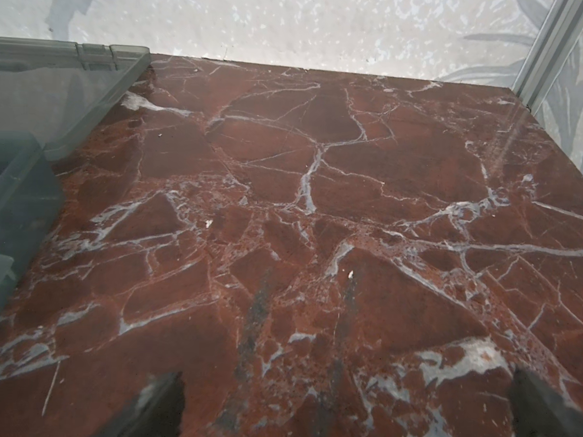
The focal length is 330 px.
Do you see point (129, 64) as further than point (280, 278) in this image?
Yes

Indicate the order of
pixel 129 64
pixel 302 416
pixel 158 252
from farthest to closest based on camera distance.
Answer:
pixel 129 64, pixel 158 252, pixel 302 416

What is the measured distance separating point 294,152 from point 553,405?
9.74 inches

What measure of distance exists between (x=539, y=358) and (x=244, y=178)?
22.9 centimetres

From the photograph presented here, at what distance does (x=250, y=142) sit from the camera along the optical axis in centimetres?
29.9

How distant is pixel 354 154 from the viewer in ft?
0.96

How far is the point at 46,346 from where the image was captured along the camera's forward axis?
186 mm

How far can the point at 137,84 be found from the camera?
352 millimetres

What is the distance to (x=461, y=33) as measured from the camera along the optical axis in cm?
38.7

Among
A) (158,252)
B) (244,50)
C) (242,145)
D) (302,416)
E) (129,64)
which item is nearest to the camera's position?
(302,416)

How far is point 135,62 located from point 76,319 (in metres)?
0.25

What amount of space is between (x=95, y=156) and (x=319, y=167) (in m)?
0.17

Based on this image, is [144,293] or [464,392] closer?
[464,392]

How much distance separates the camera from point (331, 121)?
0.32m

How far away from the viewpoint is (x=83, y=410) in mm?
168

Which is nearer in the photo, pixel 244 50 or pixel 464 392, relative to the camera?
pixel 464 392

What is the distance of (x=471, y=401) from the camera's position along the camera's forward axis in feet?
0.54

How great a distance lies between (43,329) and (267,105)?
0.24 meters

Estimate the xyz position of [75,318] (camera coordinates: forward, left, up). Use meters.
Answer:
(0.195, 0.110, -0.048)

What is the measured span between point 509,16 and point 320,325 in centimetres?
43.1

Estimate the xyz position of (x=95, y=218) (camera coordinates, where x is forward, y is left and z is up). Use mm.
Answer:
(240, 125, 1)

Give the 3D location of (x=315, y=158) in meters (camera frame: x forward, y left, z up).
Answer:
(0.287, -0.022, 0.050)

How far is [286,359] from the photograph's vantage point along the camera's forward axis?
18.0 centimetres
